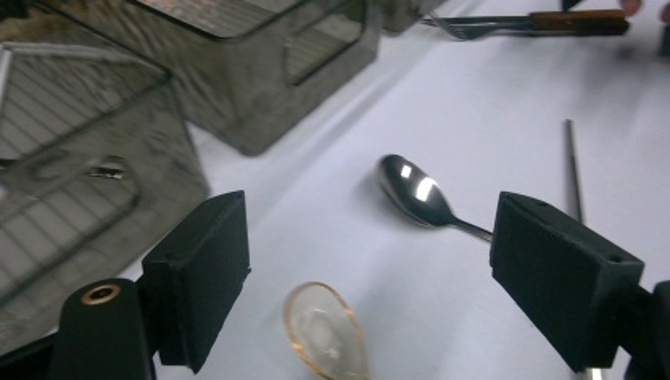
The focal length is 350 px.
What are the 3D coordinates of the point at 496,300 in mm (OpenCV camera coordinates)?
(78, 53, 166)

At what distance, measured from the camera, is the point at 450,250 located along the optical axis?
18.2 cm

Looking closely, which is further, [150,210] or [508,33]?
[508,33]

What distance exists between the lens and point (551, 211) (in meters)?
0.081

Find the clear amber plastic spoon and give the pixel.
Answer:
(326, 334)

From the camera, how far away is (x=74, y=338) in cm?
5.3

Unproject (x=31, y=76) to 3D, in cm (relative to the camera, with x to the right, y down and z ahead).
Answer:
(-22.0, -8.2, 25.4)

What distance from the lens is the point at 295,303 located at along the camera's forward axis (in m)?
0.162

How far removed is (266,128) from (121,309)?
15.8 centimetres

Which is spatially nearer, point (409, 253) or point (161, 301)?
point (161, 301)

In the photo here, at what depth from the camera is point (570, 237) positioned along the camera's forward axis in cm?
7.0

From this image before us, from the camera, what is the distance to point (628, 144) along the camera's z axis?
0.238m

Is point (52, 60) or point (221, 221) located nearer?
point (221, 221)

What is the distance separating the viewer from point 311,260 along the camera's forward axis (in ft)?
0.575

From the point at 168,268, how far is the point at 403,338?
0.395 feet

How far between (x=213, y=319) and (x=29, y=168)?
3.33 inches

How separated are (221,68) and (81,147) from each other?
7.4 centimetres

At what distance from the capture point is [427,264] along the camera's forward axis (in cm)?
17.6
